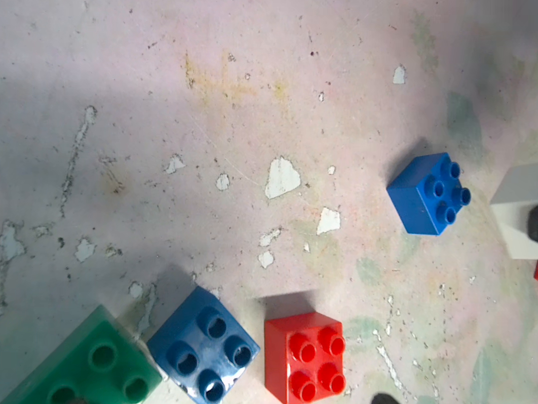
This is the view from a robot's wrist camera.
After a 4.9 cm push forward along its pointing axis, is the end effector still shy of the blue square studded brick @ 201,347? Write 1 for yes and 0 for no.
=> 0
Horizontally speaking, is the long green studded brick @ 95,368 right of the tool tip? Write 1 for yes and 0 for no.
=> 0
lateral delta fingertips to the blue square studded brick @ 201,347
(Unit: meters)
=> 0.011 m to the left
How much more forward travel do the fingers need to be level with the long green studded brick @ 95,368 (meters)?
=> about 0.012 m
